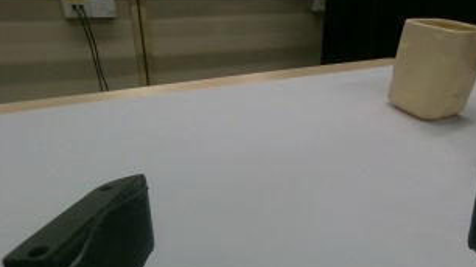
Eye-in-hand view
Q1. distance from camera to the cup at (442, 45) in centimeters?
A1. approximately 37.3 cm

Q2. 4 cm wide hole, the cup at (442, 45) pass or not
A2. no

